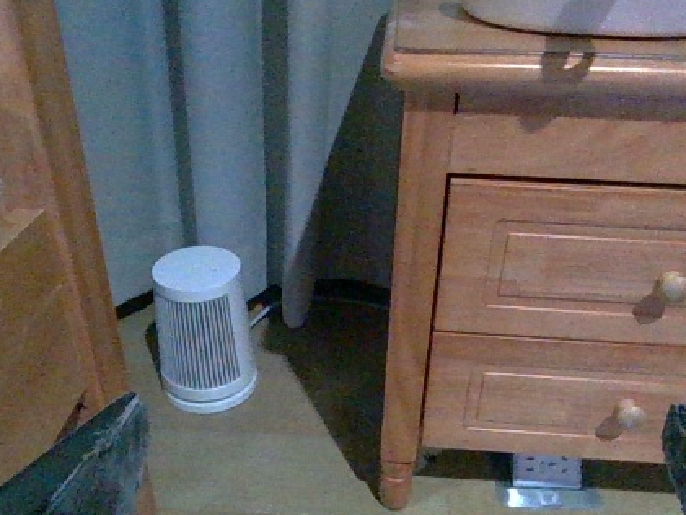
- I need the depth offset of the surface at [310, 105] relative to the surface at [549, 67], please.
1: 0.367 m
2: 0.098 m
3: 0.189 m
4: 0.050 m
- 1
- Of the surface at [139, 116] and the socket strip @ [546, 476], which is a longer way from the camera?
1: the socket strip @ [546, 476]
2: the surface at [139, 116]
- 2
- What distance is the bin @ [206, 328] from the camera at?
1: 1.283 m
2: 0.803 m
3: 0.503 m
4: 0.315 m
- 2
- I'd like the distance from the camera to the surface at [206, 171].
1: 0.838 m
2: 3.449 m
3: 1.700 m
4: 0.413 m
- 1
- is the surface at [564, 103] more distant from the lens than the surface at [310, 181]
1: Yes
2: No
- 2
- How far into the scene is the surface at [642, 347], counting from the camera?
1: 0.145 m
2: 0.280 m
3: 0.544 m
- 3
